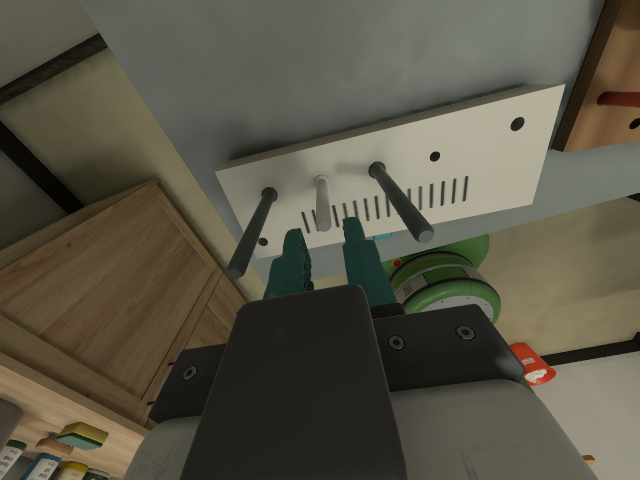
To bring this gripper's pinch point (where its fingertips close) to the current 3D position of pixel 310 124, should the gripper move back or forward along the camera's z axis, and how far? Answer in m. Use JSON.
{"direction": "forward", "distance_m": 0.107}

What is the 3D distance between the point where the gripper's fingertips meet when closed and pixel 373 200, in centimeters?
13.3

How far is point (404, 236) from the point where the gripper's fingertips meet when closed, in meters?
0.225

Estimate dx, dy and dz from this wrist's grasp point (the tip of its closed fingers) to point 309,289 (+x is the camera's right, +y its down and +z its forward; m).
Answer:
(-0.010, 0.028, -0.023)

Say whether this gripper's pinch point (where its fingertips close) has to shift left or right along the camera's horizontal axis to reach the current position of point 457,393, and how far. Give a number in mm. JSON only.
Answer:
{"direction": "right", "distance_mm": 26}

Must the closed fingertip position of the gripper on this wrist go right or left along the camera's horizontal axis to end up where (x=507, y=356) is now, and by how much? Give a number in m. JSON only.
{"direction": "right", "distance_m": 0.040}

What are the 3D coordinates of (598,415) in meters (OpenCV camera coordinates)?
(1.877, 1.183, 1.592)

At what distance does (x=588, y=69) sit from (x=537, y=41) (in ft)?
0.194

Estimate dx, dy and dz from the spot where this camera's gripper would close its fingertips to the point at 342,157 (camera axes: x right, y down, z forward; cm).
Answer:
(1.9, -8.5, 8.5)

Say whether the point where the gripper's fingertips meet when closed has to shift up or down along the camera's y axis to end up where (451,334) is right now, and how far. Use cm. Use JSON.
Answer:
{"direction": "down", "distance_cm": 2.4}

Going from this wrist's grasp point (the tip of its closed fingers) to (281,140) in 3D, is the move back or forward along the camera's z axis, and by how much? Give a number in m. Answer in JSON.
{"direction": "forward", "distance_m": 0.116}

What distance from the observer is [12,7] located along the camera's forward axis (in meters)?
0.536

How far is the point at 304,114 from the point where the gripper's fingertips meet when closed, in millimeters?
173

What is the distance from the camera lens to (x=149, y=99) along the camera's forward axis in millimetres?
251

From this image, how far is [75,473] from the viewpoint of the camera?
0.800m

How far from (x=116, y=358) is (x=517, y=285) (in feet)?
6.690

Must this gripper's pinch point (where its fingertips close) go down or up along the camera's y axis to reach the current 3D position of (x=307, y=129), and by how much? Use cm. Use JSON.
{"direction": "up", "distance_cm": 12.6}

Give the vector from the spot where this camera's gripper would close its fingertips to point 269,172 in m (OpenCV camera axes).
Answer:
(-0.058, -0.072, 0.093)

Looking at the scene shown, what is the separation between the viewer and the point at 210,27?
0.722 feet

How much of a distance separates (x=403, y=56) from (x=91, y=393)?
3.246ft
